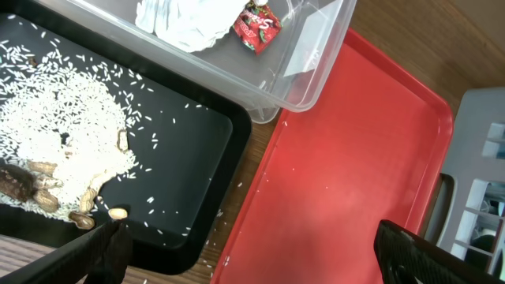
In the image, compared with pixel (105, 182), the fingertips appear lower.
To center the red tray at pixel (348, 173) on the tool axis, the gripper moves 0.14 meters to the right and 0.13 meters down.
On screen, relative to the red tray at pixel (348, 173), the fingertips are lower.
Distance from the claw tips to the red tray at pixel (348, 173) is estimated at 0.31 meters.
